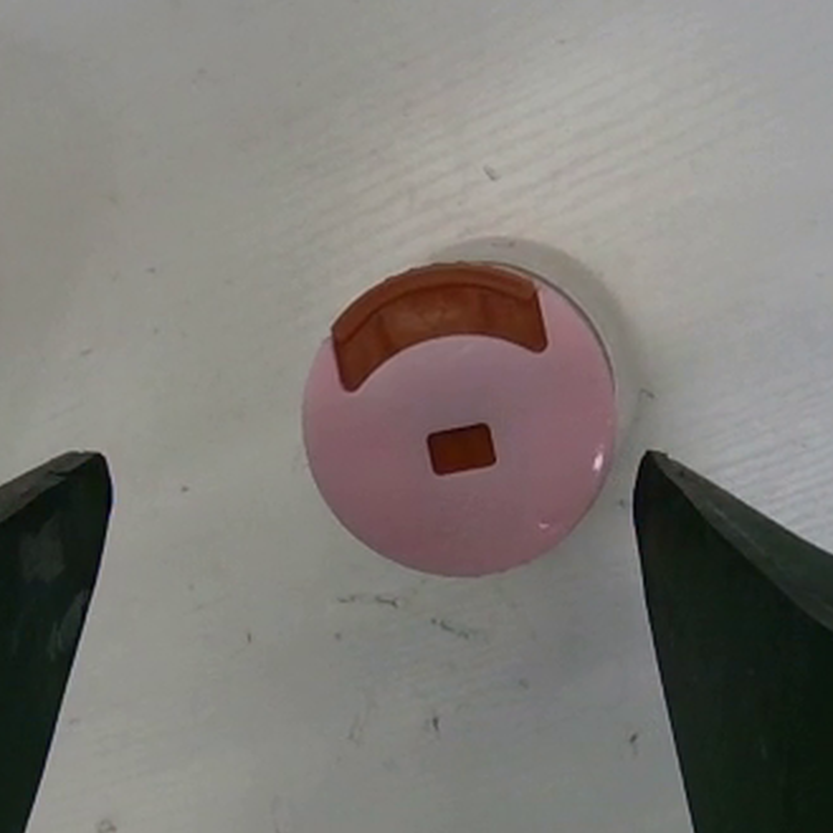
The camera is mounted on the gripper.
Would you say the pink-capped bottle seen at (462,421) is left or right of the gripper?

Right.

